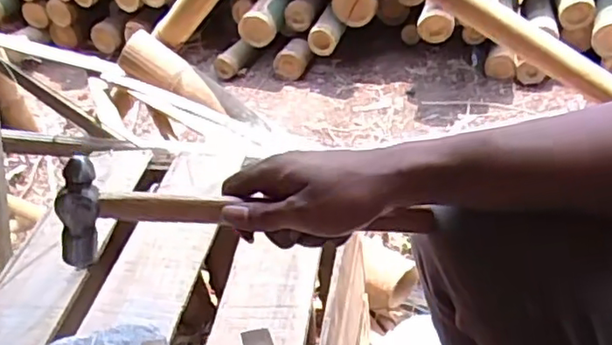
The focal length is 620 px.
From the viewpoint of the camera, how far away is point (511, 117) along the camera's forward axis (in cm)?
145.2

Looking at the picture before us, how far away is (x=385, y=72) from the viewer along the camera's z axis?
1599 mm

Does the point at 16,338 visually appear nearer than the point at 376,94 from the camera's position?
Yes

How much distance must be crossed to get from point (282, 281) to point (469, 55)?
1.127 metres

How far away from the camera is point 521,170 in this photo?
411 millimetres

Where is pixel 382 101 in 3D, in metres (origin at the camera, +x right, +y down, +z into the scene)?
(0.189, -0.176, 1.524)

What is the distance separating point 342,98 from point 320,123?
0.123 m

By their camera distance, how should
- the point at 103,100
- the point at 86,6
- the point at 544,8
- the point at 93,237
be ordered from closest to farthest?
the point at 93,237, the point at 103,100, the point at 544,8, the point at 86,6

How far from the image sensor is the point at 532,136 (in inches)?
16.53

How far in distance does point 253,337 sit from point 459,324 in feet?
0.534

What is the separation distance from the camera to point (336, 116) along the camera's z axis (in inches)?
58.57

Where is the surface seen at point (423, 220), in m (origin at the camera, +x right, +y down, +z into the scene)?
(0.087, 0.035, 0.457)

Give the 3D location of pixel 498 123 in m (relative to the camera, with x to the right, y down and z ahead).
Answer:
(0.453, -0.116, 1.451)

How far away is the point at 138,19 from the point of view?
1687mm

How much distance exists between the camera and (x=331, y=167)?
41.4 centimetres

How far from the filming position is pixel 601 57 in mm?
1423

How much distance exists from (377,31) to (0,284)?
4.003 ft

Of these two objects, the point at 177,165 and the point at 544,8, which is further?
the point at 544,8

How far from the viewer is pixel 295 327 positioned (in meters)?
0.567

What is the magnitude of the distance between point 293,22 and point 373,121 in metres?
0.349

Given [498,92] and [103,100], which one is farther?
[498,92]

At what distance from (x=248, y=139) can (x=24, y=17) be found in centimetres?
107.0

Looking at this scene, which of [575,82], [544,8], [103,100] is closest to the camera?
[575,82]
